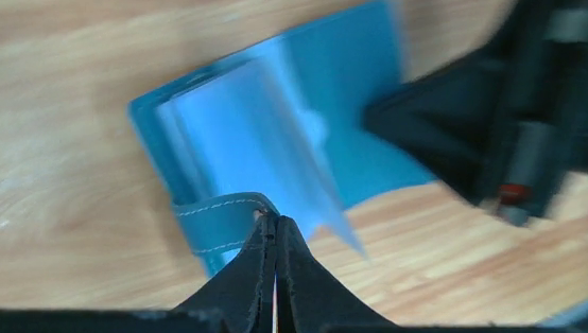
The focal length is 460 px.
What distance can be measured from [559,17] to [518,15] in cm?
1.6

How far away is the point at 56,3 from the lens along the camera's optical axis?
19.6 cm

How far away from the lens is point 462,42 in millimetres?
273

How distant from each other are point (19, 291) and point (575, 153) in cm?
24.2

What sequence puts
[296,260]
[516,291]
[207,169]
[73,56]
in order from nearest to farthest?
[296,260] < [73,56] < [207,169] < [516,291]

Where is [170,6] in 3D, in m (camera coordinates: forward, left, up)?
(0.212, 0.058, 0.074)

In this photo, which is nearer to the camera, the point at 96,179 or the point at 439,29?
the point at 96,179

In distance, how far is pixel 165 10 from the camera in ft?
0.69

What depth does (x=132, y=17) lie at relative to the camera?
207mm

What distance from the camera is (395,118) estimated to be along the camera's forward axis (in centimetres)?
22.9

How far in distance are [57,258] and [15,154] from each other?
53 millimetres

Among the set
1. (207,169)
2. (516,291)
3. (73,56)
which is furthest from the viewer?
(516,291)

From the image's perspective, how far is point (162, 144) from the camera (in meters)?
0.22

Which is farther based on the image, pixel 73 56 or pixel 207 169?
pixel 207 169

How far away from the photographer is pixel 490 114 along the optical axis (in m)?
0.19

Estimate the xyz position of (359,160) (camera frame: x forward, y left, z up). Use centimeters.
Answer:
(26.1, -3.7, 0.3)

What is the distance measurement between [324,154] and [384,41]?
70 millimetres

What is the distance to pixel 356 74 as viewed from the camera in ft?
0.82

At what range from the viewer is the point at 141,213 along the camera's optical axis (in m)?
0.23

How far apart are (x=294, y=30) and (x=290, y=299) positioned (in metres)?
0.18

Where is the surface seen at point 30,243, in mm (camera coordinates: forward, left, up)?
(209, 123, -36)

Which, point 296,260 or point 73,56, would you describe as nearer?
point 296,260
